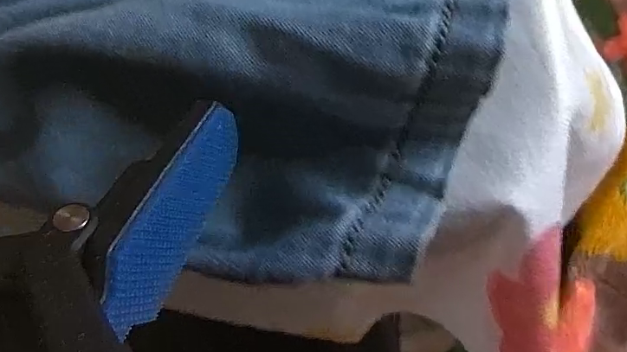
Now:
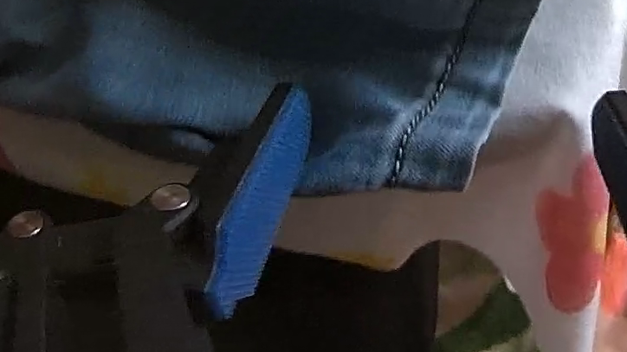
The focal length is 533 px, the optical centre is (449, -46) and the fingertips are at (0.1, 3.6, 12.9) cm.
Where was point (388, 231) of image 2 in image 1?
[343, 311]
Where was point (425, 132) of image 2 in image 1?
[373, 227]
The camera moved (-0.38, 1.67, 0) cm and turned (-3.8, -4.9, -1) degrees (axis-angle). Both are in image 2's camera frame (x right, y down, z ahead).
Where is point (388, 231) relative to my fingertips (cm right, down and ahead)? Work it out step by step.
Same point in image 1: (343, 311)
Lens distortion: too large to triangulate
Depth by eye: about 15.5 cm
Right of the camera: about -2.0 cm
Down from the camera: about 9.0 cm
Offset = (right, down, depth) - fingertips = (-2.0, 9.0, 15.5) - (0.1, 3.6, 12.9) = (-2.1, 5.4, 2.6) cm
Is that point where the fingertips would close? no
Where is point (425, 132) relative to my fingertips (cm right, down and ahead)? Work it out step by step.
Same point in image 1: (373, 227)
Lens distortion: too large to triangulate
Depth by eye: about 11.5 cm
Right of the camera: about -0.5 cm
Down from the camera: about 4.0 cm
Offset = (right, down, depth) - fingertips = (-0.5, 4.0, 11.5) - (0.1, 3.6, 12.9) = (-0.6, 0.4, -1.4) cm
Is that point where the fingertips would close? yes
